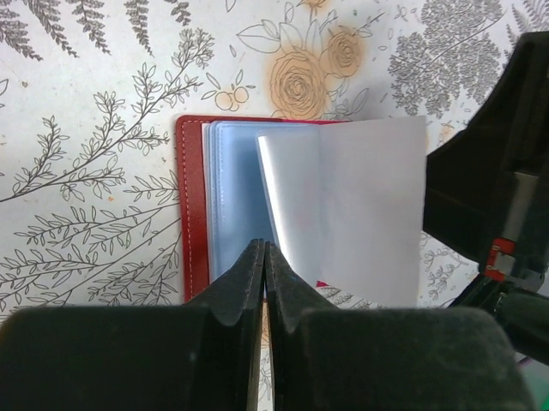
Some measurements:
| the pale blue pocket leaves at (x=231, y=184) offset left or right | 1.7cm left |
| fingertip plane to the pale blue pocket leaves at (x=231, y=184) | 3.5cm |
